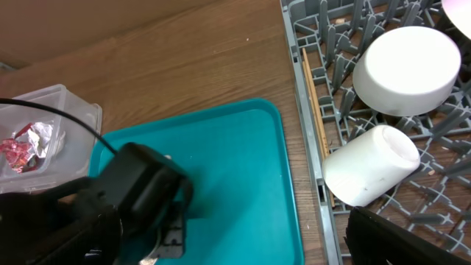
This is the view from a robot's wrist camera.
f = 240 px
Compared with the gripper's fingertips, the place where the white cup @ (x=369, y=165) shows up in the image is higher.
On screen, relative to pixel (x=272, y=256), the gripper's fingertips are higher.
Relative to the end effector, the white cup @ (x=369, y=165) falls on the right.
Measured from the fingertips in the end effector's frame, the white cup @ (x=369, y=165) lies 0.143 m to the right, 0.066 m down and 0.143 m forward.
